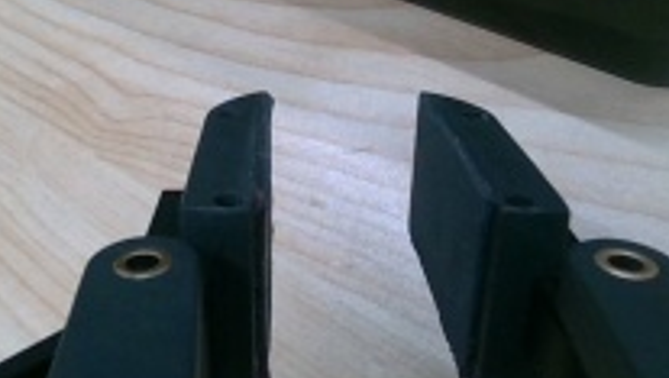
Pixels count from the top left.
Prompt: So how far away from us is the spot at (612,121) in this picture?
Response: About 0.152 meters

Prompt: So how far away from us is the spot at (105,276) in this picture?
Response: About 0.067 meters

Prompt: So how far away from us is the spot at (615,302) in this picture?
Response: About 0.067 meters

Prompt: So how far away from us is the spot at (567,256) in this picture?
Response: About 0.075 meters

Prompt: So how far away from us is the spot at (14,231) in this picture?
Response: About 0.165 meters

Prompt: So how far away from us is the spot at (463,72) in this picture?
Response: About 0.164 meters

